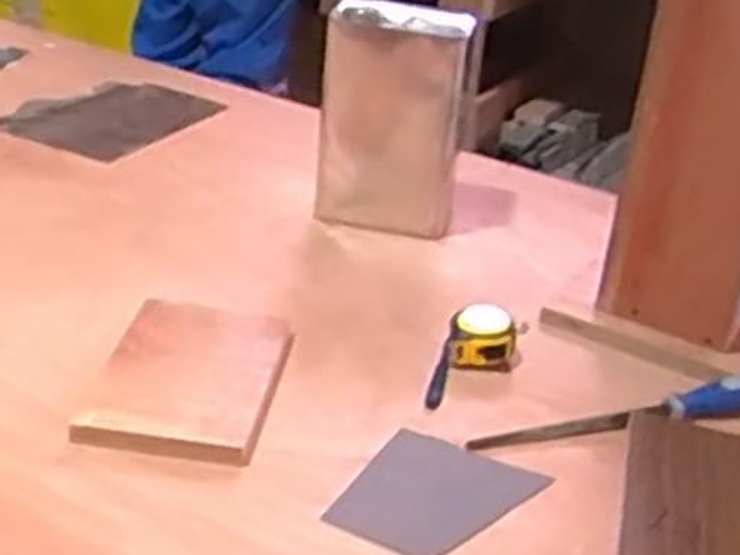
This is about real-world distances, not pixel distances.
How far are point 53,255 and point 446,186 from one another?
1.517 ft

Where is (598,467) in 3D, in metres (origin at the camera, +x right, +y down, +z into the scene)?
(0.187, 0.156, 0.904)

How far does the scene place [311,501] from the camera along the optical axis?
86.2 centimetres

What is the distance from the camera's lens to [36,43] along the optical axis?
176.3 cm

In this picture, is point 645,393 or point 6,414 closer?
point 6,414

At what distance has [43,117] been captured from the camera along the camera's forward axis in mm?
1527

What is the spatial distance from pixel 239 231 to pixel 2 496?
1.599 feet

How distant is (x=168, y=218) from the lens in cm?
125.2

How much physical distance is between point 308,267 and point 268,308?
0.107m

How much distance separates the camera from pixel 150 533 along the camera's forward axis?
2.614ft

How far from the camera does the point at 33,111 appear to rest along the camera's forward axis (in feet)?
5.155

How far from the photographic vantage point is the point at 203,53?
1.928m

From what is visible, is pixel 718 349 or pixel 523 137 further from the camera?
pixel 523 137

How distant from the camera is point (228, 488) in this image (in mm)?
871

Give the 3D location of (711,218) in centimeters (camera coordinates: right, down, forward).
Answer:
(30.7, -5.3, 99.3)

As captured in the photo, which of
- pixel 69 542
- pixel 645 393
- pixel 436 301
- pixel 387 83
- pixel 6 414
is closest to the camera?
pixel 69 542

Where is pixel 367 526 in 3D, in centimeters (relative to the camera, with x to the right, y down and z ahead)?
(-0.2, 18.8, 83.9)

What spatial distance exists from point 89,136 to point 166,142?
107 mm

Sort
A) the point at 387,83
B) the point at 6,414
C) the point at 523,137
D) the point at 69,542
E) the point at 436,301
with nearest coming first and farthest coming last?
the point at 69,542
the point at 6,414
the point at 436,301
the point at 387,83
the point at 523,137

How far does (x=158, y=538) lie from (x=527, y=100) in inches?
55.62

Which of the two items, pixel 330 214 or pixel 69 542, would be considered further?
pixel 330 214

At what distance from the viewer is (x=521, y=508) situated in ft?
2.811

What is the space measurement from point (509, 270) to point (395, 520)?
42.8cm
